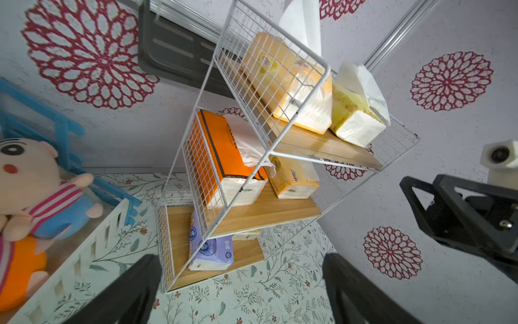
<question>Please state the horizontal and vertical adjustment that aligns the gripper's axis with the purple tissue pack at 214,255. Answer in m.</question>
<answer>Left: 0.075 m / down: 0.295 m</answer>
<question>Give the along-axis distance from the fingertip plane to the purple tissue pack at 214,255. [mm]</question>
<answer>About 225 mm</answer>
